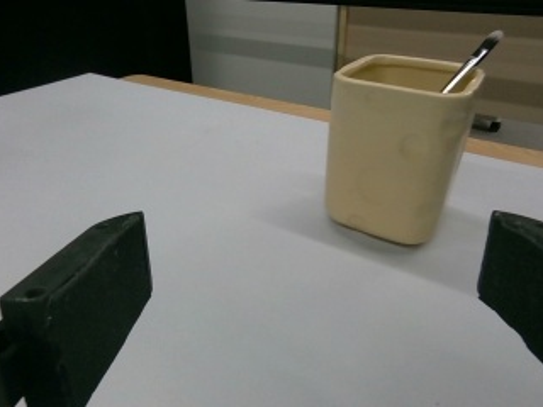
Which sits in front relative to the camera, the spot at (x=533, y=102) or the spot at (x=63, y=117)? Reply in plain English.
The spot at (x=63, y=117) is the nearer one.
depth of the spot at (x=282, y=156) relative to the spot at (x=498, y=326), how much more
Reply in plain English.
Just about 17.8 centimeters.
Range to the spot at (x=78, y=143)? Reply in plain English.
Its depth is about 41.0 centimeters.
For this image, determine the depth of the spot at (x=4, y=75). Reply in plain English.
About 111.7 centimeters.
Find the distance between the spot at (x=508, y=48) and the camera. Reply in plain English.
It's about 113.5 centimeters away.
Estimate how far the spot at (x=78, y=143) lies from the spot at (x=282, y=156) in the physical scene. Reply in plain English.
Best guess: 22.7 centimeters.
What distance is there between the spot at (x=533, y=102) and the spot at (x=508, y=48)? Reply in plain English.
Just about 20.0 centimeters.
